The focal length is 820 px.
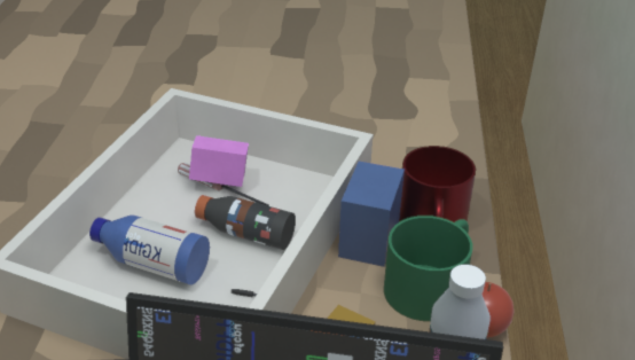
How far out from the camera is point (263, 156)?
114.6 cm

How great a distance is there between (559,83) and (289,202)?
43.23 inches

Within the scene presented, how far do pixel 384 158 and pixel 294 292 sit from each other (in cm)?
31.8

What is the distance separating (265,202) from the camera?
3.513 ft

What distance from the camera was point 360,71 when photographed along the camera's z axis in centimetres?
135.5

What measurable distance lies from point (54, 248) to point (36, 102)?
39.4 centimetres

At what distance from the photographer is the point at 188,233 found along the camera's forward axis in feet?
3.06

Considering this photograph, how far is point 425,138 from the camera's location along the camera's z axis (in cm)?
120.3

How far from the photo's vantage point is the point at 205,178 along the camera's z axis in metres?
1.07

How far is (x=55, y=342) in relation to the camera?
872 mm

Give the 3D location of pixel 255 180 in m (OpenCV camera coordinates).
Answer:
(-0.084, 0.001, 1.108)

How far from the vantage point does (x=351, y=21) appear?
150.2cm

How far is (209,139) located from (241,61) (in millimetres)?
335

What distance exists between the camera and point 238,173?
1.06 meters

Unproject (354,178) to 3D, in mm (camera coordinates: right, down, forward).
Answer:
(44, -2, 975)

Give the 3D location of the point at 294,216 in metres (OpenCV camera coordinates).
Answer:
(-0.028, 0.044, 0.996)
